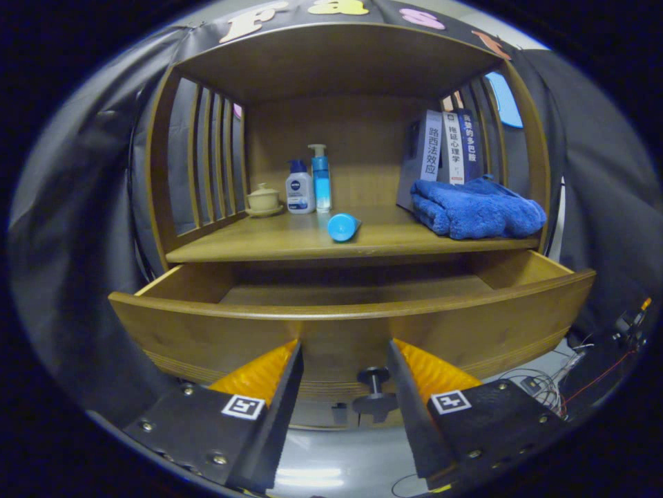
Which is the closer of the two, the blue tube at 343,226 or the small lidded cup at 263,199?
blue tube
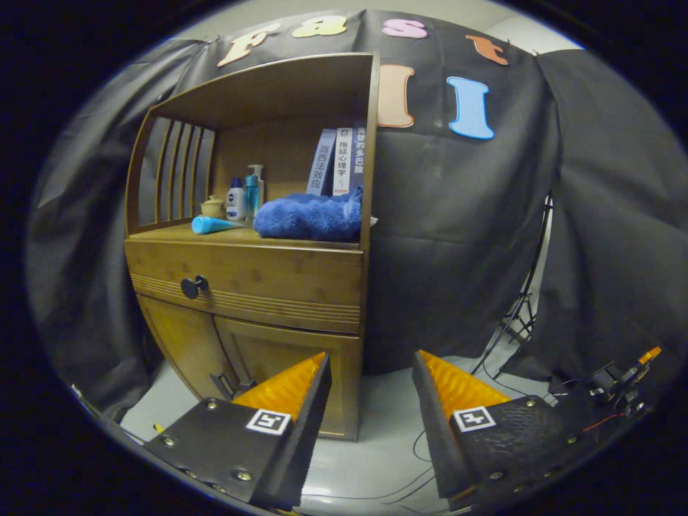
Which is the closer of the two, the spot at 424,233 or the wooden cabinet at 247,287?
wooden cabinet at 247,287
